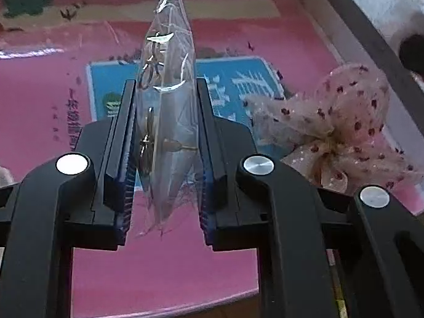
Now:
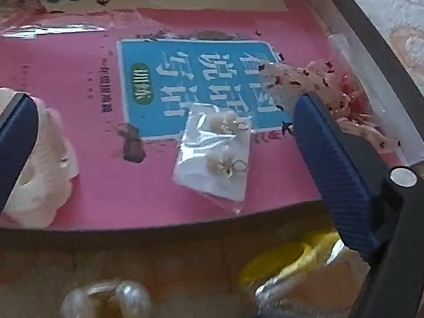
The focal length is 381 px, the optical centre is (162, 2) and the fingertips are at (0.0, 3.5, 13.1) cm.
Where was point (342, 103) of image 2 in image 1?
[355, 131]
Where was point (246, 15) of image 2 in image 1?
[235, 24]
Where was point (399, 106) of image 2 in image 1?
[412, 127]
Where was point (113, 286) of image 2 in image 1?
out of view
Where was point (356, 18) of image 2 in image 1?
[359, 24]
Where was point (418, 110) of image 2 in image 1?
out of view
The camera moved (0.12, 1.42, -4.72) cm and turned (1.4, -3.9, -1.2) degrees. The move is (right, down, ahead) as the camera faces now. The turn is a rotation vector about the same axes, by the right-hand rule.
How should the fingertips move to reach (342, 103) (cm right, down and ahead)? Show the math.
Same point in image 1: (355, 131)
Lens distortion: too large to triangulate
Depth ≈ 22.6 cm
Right of the camera ≈ 11.9 cm
Down from the camera ≈ 6.7 cm
Offset = (right, down, depth) - fingertips = (11.9, 6.7, 22.6) - (0.0, 3.5, 13.1) = (11.9, 3.2, 9.5) cm
Between the fingers? no
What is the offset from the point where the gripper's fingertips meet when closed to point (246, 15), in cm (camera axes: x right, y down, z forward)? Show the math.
Same point in image 1: (235, 24)
Lens distortion: small
Without the rotation = (235, 24) rotated by (-1.4, 3.9, 1.2) degrees = (262, 36)
Parallax in y = 36 - 15 = 21 px
Pixels from centre = 36 - 2 = 34 px
Depth = (focal length · move down - pixels from centre · move ahead) / parallax = (381 · 1.42 - 34 · (-4.72)) / 21 = (541.02 - (-160.48)) / 21 = 701.5 / 21 = 33.4 cm
Right of the camera = (x - centre x) · depth / focal length = (246 - 162) · 33.4 / 381 = 7.4 cm
Down from the camera = (y - centre y) · depth / focal length = (15 - 2) · 33.4 / 381 = 1.1 cm
Offset = (right, down, depth) - fingertips = (7.4, 1.1, 33.4) - (0.0, 3.5, 13.1) = (7.4, -2.4, 20.3) cm
Between the fingers? no
